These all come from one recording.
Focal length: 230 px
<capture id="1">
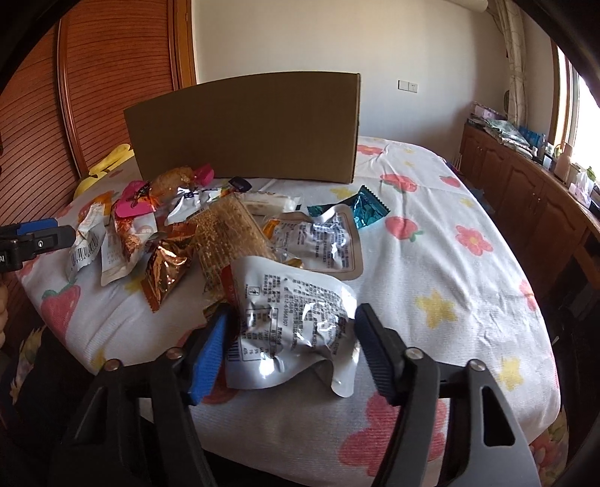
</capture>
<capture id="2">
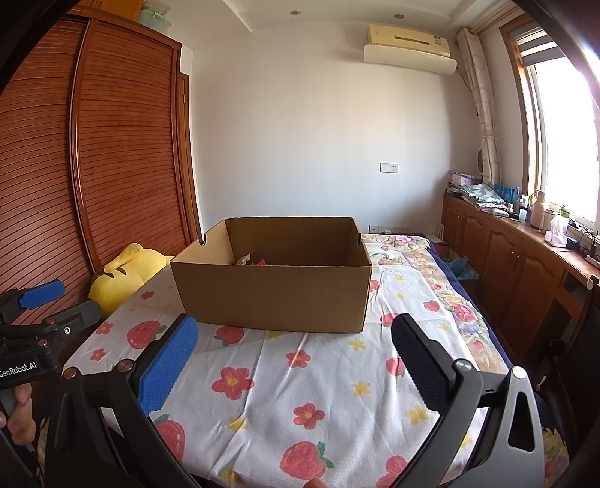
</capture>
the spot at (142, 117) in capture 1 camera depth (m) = 0.20
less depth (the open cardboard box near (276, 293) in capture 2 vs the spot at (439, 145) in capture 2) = open cardboard box near (276, 293) in capture 2
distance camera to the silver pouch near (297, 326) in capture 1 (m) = 0.09
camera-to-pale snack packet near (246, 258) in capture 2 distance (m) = 0.47
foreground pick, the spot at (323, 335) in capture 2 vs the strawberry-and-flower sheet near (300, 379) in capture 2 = strawberry-and-flower sheet near (300, 379) in capture 2
